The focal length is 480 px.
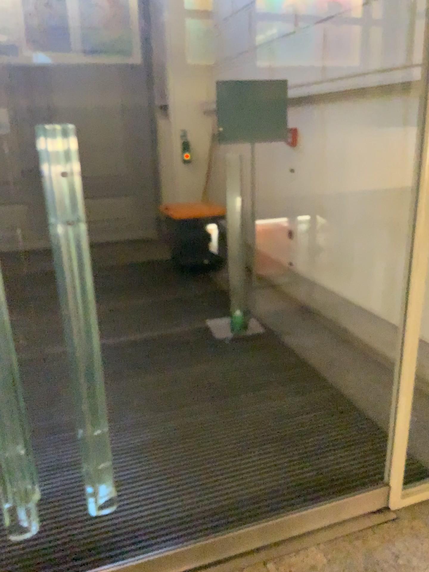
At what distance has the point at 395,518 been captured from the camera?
1.95 metres

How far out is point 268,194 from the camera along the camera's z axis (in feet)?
15.0

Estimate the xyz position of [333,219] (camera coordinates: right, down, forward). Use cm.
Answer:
(90, -46, 364)

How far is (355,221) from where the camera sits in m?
3.36

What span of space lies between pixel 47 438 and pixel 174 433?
0.63 m

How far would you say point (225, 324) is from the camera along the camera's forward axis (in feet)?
12.2

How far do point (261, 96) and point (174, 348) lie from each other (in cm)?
188

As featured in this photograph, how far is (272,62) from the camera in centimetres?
418

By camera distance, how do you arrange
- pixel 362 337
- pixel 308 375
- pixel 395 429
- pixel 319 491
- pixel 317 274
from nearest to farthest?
1. pixel 395 429
2. pixel 319 491
3. pixel 308 375
4. pixel 362 337
5. pixel 317 274

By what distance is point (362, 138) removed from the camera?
10.4ft

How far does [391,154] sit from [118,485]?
7.79ft

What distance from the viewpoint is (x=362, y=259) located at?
334 centimetres

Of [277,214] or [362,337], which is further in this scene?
[277,214]

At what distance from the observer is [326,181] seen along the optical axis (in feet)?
12.0

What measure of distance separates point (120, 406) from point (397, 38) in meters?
2.63

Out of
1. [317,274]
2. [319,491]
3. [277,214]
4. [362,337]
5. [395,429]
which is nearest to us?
[395,429]

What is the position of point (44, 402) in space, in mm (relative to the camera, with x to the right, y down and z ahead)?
(-953, 691, 2721)

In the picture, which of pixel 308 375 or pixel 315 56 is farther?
pixel 315 56

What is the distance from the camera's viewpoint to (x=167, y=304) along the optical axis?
445 cm

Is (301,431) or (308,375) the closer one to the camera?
(301,431)

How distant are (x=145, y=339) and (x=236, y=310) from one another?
856 millimetres

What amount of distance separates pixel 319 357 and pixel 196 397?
96 centimetres

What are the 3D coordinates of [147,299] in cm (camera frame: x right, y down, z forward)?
(-63, 19, 458)
